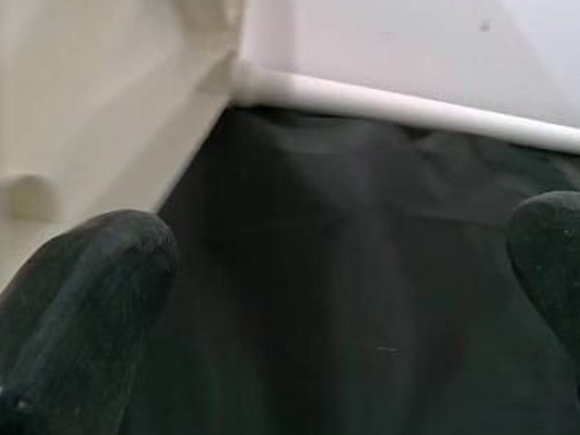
3D distance between the surface at (335, 384) and the surface at (570, 335) - 139 mm
the surface at (269, 356) range from camera - 222 mm
depth offset the surface at (354, 75) relative to the surface at (335, 384) - 414 mm
